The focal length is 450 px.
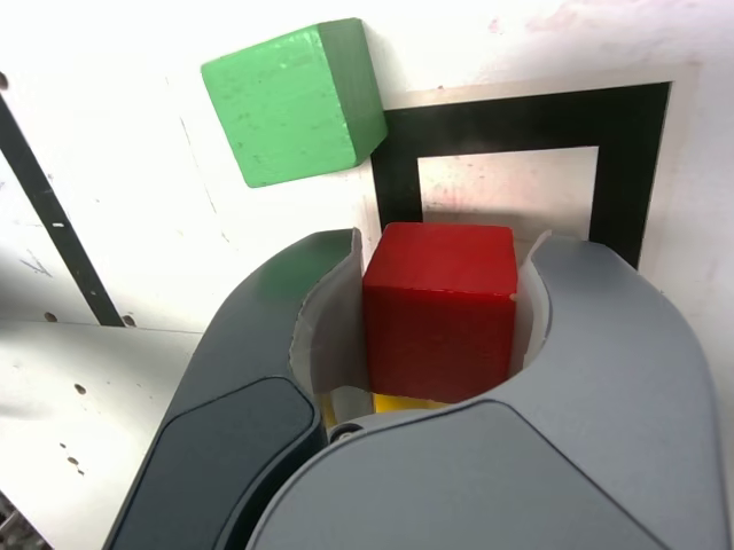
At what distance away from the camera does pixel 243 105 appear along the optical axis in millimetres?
132

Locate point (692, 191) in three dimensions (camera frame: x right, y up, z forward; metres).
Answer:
(0.110, 0.028, 0.148)

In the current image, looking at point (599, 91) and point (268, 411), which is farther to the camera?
point (599, 91)

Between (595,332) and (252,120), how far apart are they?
0.109 meters

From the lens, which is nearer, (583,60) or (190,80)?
(583,60)

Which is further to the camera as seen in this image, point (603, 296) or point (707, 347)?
point (707, 347)

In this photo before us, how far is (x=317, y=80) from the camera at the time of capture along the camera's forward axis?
0.402 ft

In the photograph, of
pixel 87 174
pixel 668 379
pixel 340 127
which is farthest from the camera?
pixel 87 174

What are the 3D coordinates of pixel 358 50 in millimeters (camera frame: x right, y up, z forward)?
(-2, 72, 143)

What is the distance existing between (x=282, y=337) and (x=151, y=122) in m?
0.152

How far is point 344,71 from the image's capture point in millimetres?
130

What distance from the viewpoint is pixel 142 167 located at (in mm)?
204

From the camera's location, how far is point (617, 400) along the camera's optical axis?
0.202 ft

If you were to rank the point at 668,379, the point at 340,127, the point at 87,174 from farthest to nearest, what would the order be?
the point at 87,174 > the point at 340,127 > the point at 668,379

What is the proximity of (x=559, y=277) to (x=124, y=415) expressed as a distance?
335 millimetres

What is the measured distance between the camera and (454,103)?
6.06 inches

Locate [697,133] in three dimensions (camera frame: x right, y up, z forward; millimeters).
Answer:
(105, 45, 139)

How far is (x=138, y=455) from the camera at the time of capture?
1.160 feet

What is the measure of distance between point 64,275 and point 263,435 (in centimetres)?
25.1

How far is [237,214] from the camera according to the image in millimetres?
203

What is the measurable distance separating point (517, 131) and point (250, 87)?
0.293 feet

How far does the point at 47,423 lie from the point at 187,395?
1.275 feet

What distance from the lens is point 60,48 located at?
18.4 cm
